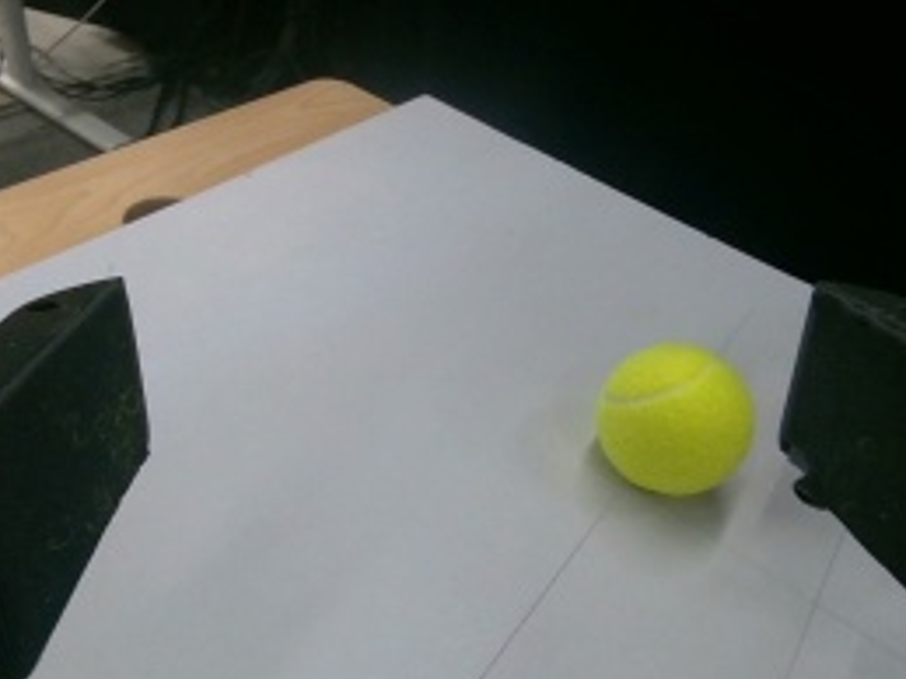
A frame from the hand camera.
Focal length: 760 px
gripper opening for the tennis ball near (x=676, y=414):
6.2 centimeters
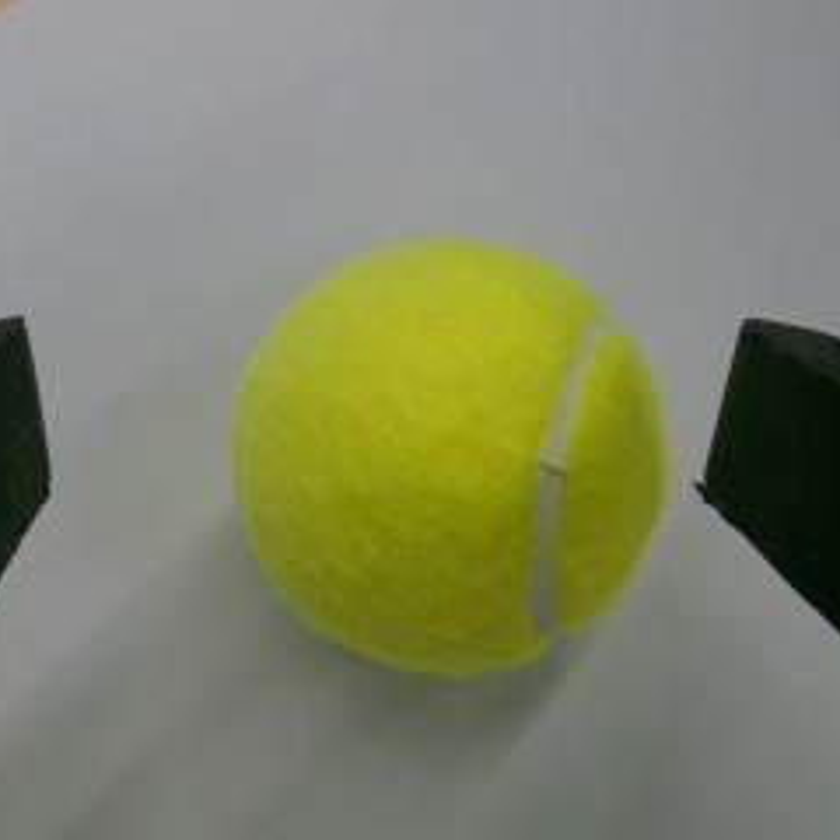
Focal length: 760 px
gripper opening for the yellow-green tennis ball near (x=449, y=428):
5.9 centimeters
